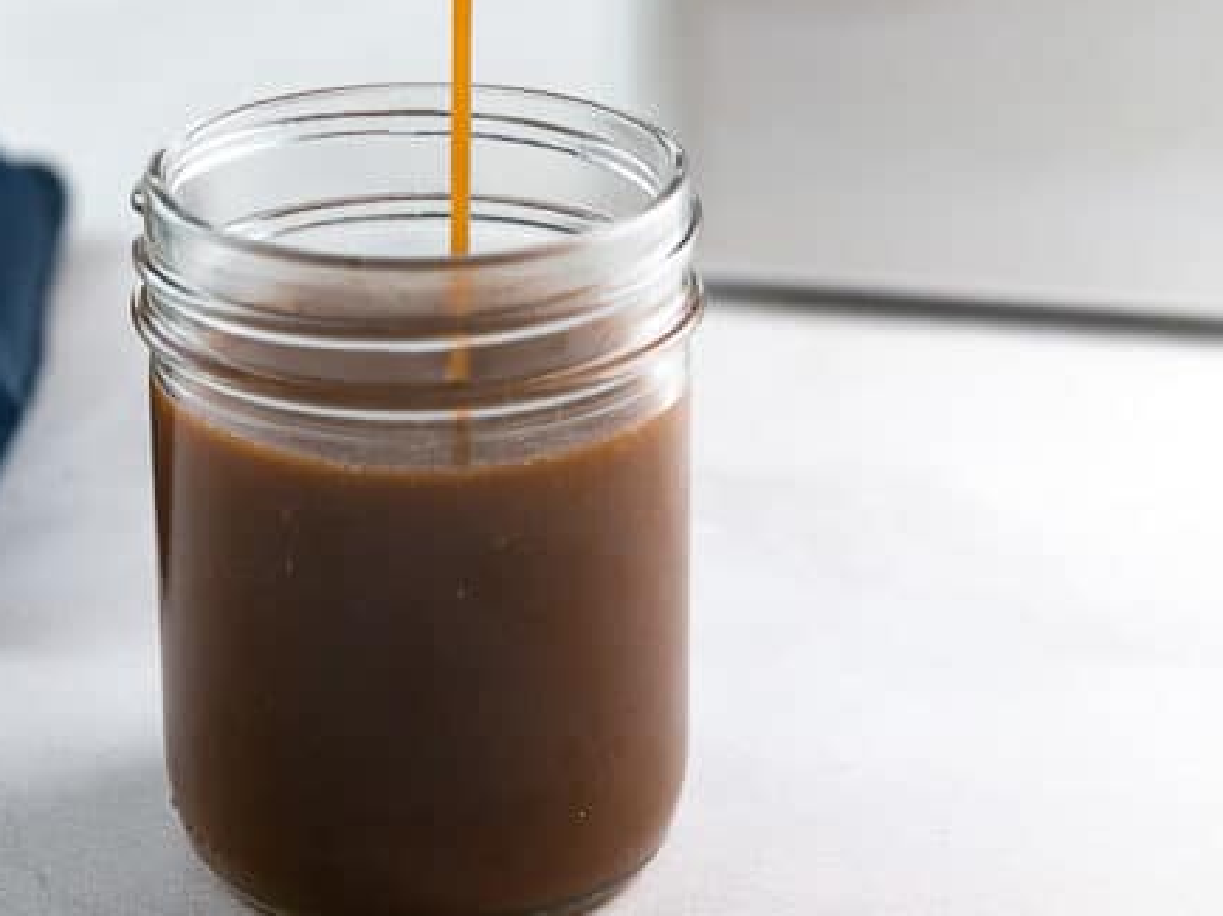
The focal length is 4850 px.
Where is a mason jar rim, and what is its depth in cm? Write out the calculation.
Pixel: (426, 294)
Edge pixels: (139, 266), (691, 249)
Size in the image = sqrt((691 - 139)^2 + (266 - 249)^2) = 552 px
Real size ≈ 7.1 cm
Distance from the camera = focal length * real size / size in the image = 4850 * 7.1 / 552 = 62.4 cm
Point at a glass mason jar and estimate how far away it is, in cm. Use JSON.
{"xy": [424, 503], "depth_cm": 61.1}
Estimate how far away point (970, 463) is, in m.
0.766
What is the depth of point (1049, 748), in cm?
67.2
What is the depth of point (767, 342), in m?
0.815
